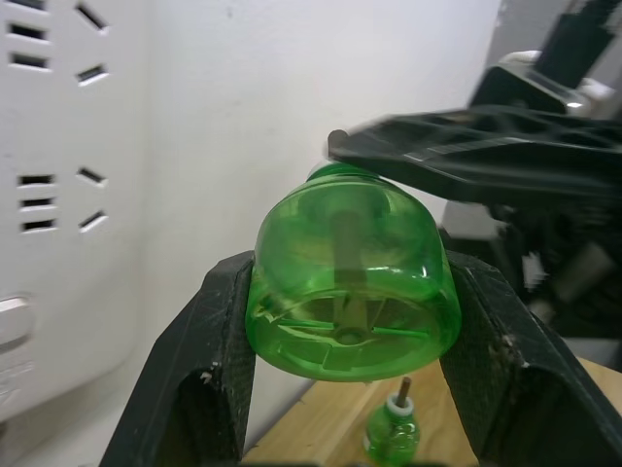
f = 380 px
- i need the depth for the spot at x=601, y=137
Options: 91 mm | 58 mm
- 91 mm
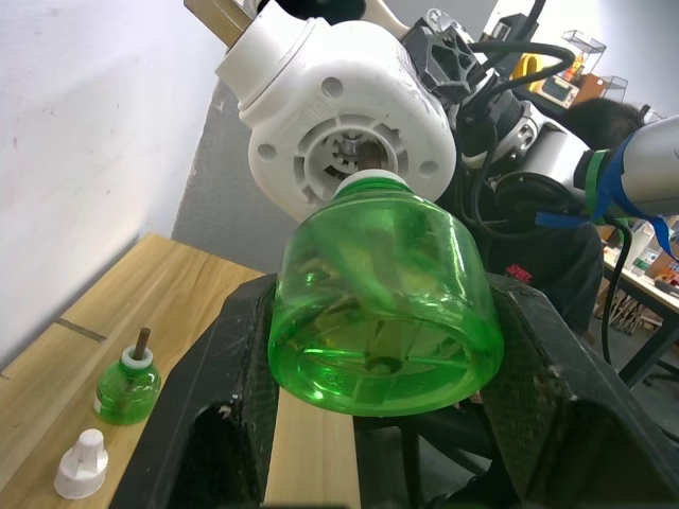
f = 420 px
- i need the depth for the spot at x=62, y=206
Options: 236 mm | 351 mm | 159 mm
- 351 mm
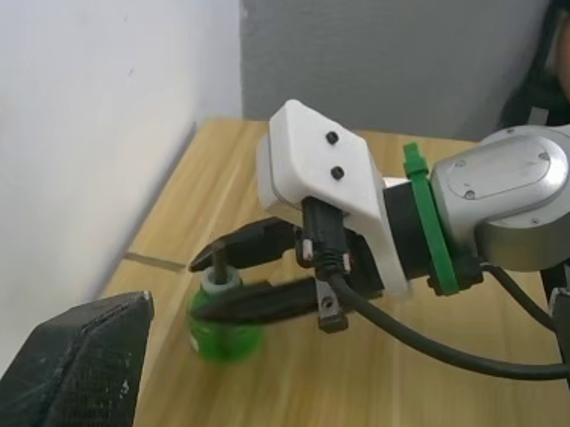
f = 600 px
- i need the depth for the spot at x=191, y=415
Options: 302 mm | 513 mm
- 302 mm
